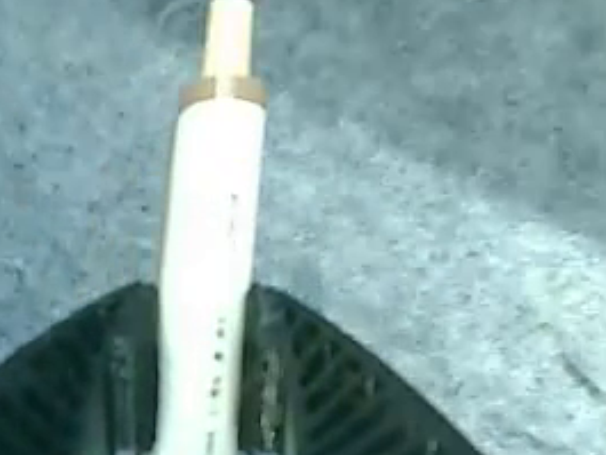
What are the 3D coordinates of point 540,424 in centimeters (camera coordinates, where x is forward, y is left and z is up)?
(19.3, -4.3, -3.5)

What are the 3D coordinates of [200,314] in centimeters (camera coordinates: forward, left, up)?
(12.2, 1.2, -1.0)

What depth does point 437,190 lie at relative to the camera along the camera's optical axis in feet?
0.62

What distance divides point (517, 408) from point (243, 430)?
0.08 m

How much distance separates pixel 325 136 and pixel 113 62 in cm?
4.1

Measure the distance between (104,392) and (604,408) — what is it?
111 millimetres

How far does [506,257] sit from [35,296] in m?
0.09

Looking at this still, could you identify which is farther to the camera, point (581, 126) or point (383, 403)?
point (581, 126)

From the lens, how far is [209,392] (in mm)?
123

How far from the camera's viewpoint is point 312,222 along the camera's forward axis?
189 millimetres

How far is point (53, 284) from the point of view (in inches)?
7.54

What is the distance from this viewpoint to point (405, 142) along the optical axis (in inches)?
7.37

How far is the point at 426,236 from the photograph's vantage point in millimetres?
189

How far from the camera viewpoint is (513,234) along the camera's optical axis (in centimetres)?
18.9

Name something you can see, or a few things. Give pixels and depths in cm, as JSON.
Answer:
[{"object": "white pen", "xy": [216, 147], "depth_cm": 12.0}]

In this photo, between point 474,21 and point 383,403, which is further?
point 474,21

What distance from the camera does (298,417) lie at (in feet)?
0.36
